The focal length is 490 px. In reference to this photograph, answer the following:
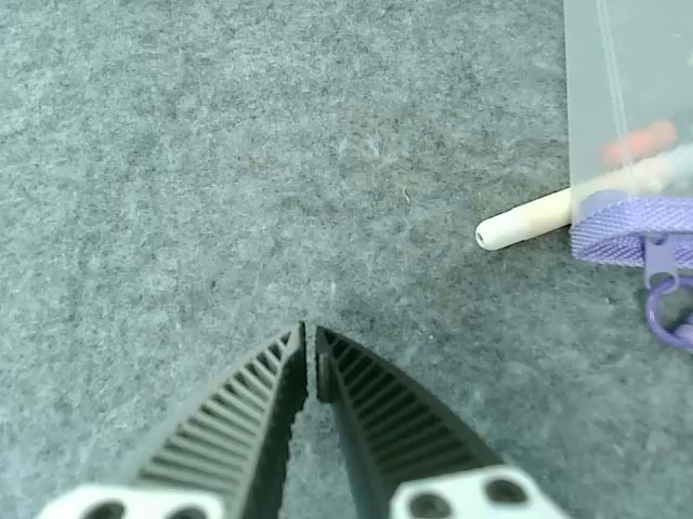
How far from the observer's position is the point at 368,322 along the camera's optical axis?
16.1 centimetres

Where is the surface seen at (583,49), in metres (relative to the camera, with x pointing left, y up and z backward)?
(-0.089, 0.077, -0.182)

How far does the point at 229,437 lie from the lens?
9.2 centimetres

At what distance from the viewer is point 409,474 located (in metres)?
0.08

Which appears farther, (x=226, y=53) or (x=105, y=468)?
(x=226, y=53)

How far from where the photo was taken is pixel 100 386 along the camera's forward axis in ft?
0.52

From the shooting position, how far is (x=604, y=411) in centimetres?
15.2

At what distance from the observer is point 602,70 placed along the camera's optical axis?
17.5cm

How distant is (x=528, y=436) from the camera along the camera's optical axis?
0.15 m

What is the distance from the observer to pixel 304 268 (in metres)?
0.17

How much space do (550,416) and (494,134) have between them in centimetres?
9.8

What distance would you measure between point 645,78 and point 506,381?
116 millimetres

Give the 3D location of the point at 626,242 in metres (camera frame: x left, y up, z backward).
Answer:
(-0.094, 0.005, -0.164)

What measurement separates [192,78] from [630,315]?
176mm

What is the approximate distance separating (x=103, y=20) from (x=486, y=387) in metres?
0.20

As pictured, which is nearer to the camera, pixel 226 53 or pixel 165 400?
pixel 165 400

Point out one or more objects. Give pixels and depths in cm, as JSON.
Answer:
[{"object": "pencil", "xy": [526, 218], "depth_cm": 16.2}, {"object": "pouch", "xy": [623, 97], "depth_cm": 16.9}]
